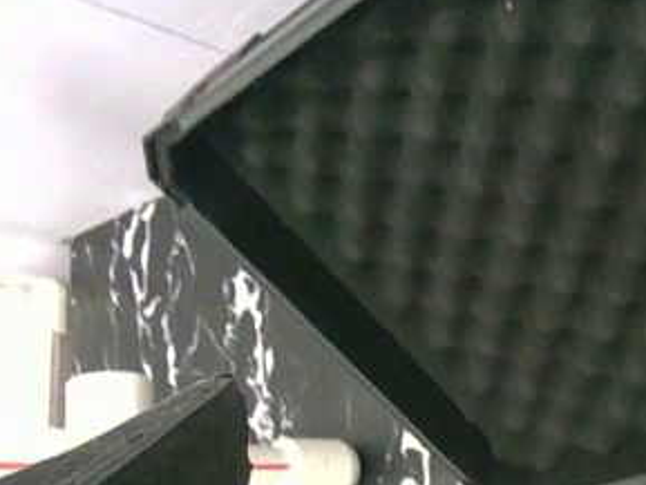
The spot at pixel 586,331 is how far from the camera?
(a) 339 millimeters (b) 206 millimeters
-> a
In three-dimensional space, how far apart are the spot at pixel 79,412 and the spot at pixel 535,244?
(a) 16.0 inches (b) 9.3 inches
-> b
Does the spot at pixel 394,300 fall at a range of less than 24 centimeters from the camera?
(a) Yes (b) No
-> b
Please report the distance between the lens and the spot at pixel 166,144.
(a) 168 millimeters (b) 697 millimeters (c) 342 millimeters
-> c
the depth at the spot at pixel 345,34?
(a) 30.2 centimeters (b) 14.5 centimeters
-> a
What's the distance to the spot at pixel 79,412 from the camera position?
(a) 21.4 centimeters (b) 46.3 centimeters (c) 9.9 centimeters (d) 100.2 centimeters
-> b
